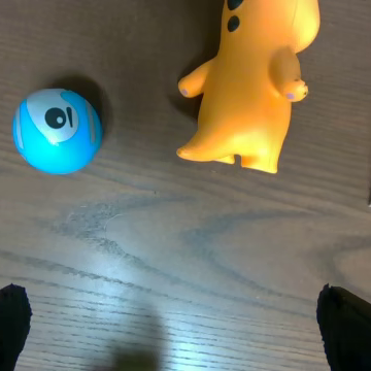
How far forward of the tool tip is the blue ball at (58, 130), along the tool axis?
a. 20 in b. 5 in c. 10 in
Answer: b
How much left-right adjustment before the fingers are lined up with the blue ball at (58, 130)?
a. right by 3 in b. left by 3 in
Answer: b
